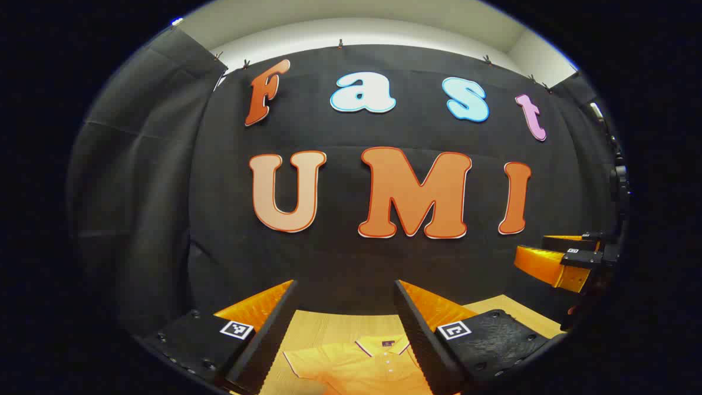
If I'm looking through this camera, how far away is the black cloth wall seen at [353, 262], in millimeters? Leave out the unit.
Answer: 628
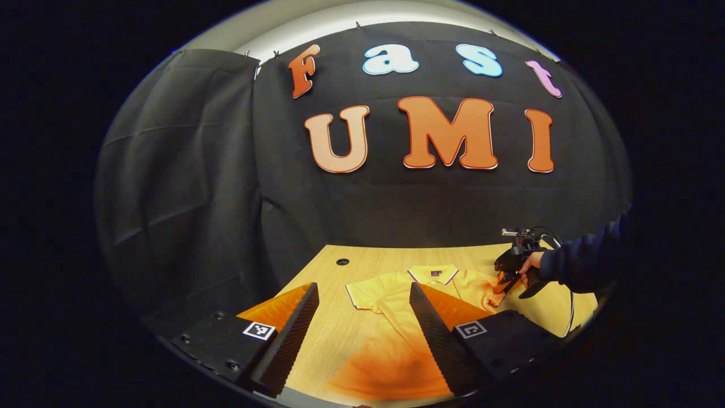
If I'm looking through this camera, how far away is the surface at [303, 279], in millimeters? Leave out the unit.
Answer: 644
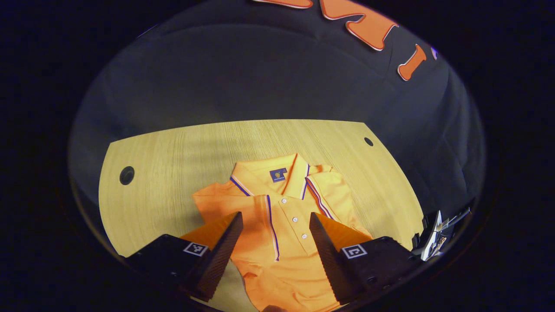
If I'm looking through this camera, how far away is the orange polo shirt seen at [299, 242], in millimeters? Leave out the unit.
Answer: 223
